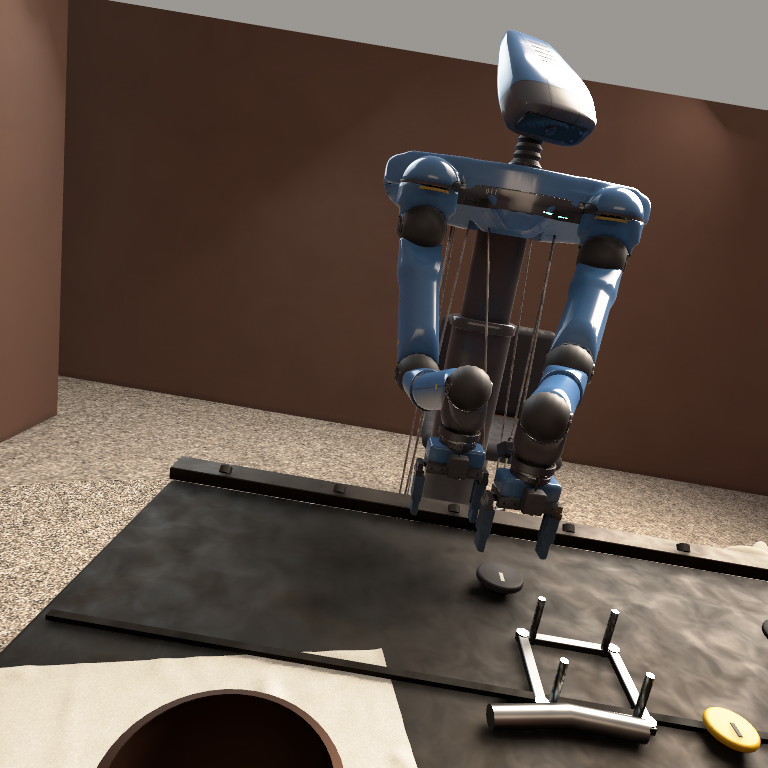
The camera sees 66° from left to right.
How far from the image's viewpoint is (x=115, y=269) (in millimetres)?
3765

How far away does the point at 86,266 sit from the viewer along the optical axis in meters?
3.769

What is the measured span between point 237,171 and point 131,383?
1565 mm

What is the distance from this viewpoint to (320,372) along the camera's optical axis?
3.867m

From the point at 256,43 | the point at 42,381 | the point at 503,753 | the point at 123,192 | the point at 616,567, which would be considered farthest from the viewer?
the point at 123,192

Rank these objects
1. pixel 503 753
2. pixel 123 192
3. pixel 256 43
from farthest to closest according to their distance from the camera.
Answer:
pixel 123 192 > pixel 256 43 > pixel 503 753

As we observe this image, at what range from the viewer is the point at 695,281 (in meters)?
3.619

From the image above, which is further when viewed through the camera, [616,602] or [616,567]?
[616,567]

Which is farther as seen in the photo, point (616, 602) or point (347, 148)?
point (347, 148)

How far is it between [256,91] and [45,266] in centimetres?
157.0

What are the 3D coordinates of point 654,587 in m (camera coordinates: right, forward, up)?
(0.465, 1.010, -0.350)

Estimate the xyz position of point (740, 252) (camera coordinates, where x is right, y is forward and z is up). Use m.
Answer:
(2.166, 3.566, 0.799)

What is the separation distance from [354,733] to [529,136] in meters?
1.229

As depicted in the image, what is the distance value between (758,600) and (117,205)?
382.0cm

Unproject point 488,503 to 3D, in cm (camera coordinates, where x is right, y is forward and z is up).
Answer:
(16.3, 91.4, -18.6)

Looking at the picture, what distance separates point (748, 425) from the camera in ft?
12.538

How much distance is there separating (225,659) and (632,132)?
366.7cm

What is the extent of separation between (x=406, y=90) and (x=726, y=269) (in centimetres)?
221.8

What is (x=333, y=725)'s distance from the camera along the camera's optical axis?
0.621 m

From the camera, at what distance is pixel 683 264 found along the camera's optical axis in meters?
3.598

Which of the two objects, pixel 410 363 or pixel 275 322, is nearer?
pixel 410 363

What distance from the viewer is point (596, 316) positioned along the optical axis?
122.0 centimetres

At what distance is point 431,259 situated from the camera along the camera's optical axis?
1.337m
